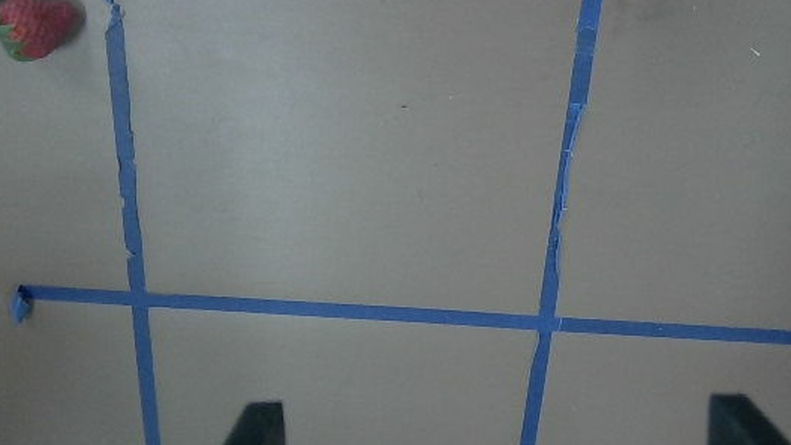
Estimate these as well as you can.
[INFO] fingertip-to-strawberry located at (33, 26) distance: 12 inches
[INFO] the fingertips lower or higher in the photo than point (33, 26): lower
